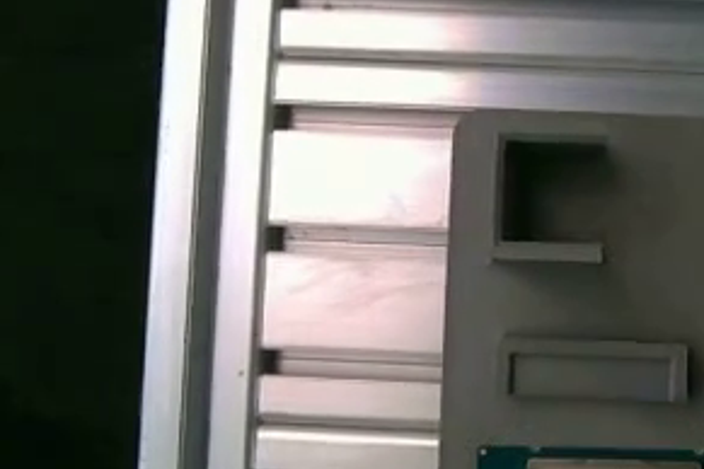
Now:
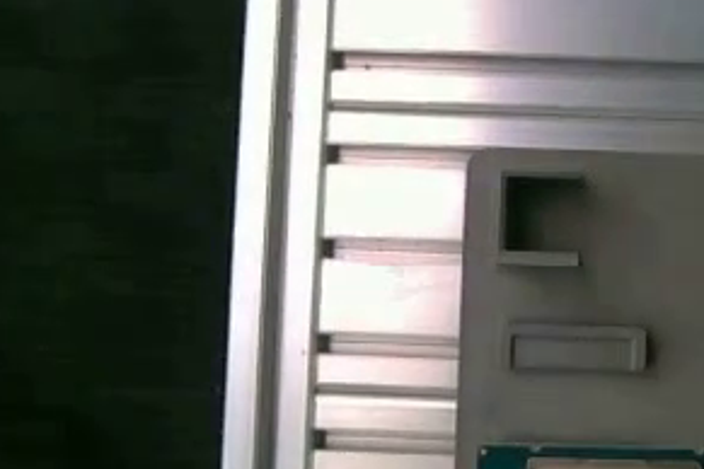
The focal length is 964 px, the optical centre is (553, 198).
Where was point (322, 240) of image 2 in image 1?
[268, 228]
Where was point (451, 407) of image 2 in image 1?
[431, 444]
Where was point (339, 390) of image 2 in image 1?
[288, 422]
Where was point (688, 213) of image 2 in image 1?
out of view
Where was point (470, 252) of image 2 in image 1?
[458, 243]
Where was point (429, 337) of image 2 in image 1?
[404, 354]
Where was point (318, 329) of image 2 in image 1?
[261, 343]
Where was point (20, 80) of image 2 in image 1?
out of view
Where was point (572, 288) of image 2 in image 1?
[591, 292]
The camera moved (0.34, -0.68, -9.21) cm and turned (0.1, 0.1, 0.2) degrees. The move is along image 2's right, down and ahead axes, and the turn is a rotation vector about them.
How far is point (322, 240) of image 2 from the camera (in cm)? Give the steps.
Match in image 1: (268, 228)
Lens distortion: small
With the camera's turn undone = (268, 228) rotated by (-0.1, -0.1, -0.2) degrees = (266, 231)
Parallax in x = 266 - 322 = -56 px
Pixels from centre = 266 - 553 = -287 px
Depth = (focal length × move right - pixels from centre × move ahead) / parallax = (964 × 0.34 - (-287) × (-9.21)) / (-56) = (327.76 - 2643.27) / (-56) = -2315.51 / (-56) = 41.3 cm
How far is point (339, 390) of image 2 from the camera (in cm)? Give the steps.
Match in image 1: (288, 422)
Lens distortion: small
With the camera's turn undone = (288, 422) rotated by (-0.1, -0.1, -0.2) degrees = (287, 425)
Parallax in x = 287 - 339 = -52 px
Pixels from centre = 287 - 553 = -266 px
Depth = (focal length × move right - pixels from centre × move ahead) / parallax = (964 × 0.34 - (-266) × (-9.21)) / (-52) = (327.76 - 2449.86) / (-52) = -2122.1 / (-52) = 40.8 cm
